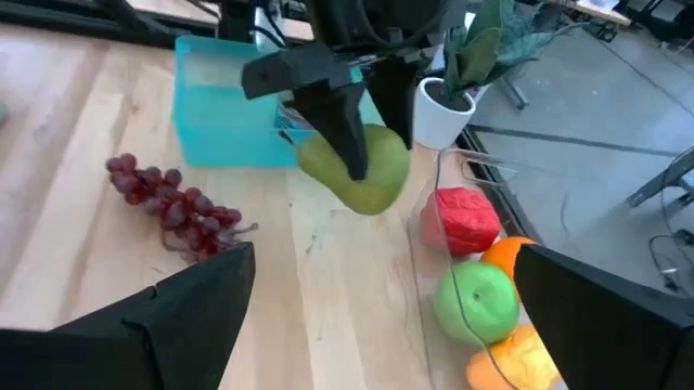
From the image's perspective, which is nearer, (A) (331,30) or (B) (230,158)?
(A) (331,30)

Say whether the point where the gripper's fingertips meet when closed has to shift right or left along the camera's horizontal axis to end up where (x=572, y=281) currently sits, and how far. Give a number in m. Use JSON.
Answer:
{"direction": "right", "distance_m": 0.041}

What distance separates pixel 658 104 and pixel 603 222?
8.633 ft

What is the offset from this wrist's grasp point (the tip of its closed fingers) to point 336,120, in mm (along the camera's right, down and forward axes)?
(-19, -70, 131)

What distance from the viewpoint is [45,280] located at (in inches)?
11.23

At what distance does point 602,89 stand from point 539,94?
1077 millimetres

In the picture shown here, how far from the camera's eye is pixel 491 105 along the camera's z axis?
2.587 meters

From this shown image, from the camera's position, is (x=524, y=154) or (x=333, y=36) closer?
(x=333, y=36)

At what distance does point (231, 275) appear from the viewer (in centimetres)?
8.9

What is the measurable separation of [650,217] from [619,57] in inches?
126.39

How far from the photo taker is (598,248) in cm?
186.1

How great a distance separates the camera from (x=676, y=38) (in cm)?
450.4

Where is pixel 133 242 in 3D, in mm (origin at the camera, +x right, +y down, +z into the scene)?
(-202, 43, 327)

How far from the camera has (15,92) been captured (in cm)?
39.8

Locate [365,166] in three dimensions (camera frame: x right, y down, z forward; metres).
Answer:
(0.013, -0.022, 0.261)

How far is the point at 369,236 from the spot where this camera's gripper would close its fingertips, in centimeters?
30.3

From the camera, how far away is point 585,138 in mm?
2685

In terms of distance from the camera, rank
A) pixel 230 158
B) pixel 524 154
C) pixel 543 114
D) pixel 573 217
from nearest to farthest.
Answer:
pixel 230 158
pixel 573 217
pixel 524 154
pixel 543 114

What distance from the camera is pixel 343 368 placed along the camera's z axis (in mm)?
308

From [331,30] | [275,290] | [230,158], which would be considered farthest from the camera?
[230,158]

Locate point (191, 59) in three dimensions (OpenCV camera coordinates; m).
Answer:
(-0.216, -0.189, 0.478)

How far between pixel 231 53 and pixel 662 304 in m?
0.536

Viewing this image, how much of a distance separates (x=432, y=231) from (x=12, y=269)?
39.3cm

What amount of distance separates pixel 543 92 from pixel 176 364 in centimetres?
355.8

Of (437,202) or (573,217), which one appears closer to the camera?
(437,202)

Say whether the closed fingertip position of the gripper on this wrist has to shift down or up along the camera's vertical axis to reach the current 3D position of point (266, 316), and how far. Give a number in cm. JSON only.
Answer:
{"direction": "down", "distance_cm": 9.1}

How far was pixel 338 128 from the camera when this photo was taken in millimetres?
242
